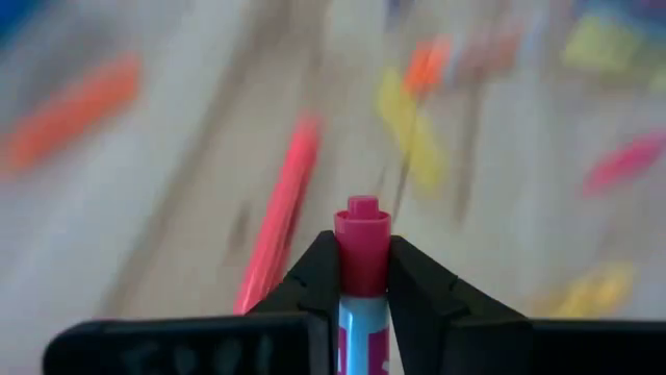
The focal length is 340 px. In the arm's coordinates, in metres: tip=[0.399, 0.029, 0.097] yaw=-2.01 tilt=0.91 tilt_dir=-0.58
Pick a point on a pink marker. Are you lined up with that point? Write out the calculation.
Pink marker: at (362, 250)
Spot straight below the gripper: (367, 249)
Error right in the picture ≈ -0.006 m
Error up in the picture ≈ -0.007 m
Picture right, in the arm's axes = (cos(yaw), sin(yaw)) = (cos(-2.01), sin(-2.01)) = (-0.425, -0.905)
Picture up, in the arm's axes = (-sin(yaw), cos(yaw)) = (0.905, -0.425)
Move = error right × picture right + error up × picture up = -0.006 × (-0.425, -0.905) + (-0.007) × (0.905, -0.425) = (-0.004, 0.008) m
Target = tip + move = (0.399, 0.029) + (-0.004, 0.008) = (0.395, 0.037) m
Distance to move = √((-0.004)² + 0.008²) = 0.009 m
Lined up (within 0.02 m)? 0.009 < 0.02, so yes
